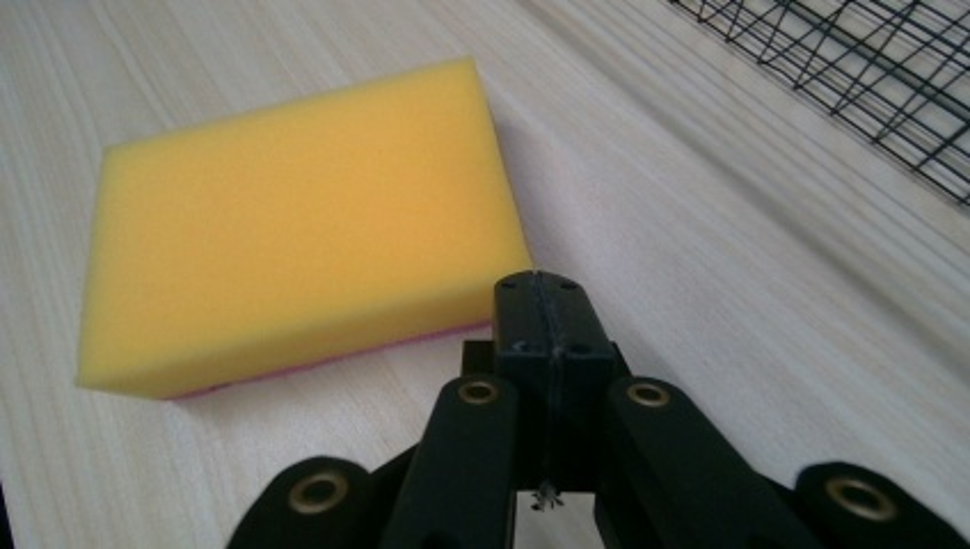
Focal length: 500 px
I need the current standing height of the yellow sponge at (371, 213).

3.1 cm

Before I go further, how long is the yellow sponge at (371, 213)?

10.7 cm

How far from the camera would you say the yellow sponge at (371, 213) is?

12.0 cm

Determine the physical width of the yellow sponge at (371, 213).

6.9 cm

